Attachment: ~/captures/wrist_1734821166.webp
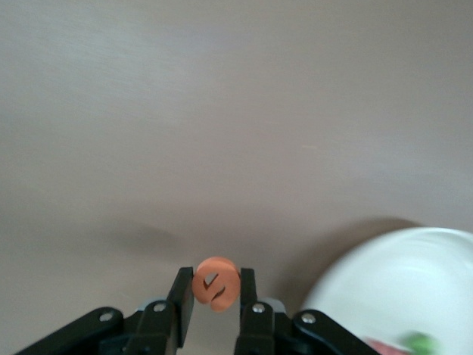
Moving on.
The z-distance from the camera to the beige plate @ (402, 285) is 236 millimetres.
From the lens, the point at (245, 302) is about 124 millimetres away.
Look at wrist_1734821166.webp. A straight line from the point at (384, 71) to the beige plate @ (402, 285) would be 172 millimetres long.
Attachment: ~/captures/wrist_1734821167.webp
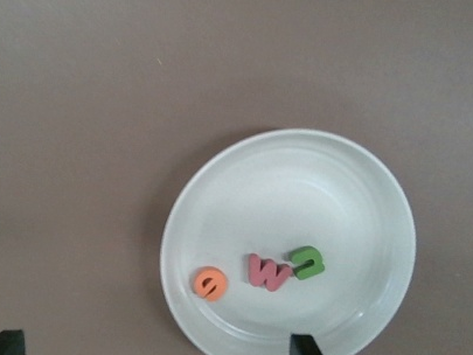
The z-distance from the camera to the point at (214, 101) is 344 millimetres.
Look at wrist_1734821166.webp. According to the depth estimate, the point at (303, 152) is 219 millimetres from the camera.
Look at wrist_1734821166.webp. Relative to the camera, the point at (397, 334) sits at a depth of 240 millimetres.
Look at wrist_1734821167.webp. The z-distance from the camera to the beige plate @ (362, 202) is 367 millimetres.
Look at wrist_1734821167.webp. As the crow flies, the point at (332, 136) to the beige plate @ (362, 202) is 66 millimetres.
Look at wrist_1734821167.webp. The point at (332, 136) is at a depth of 335 millimetres.
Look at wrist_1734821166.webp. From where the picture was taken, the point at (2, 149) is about 190 millimetres away.
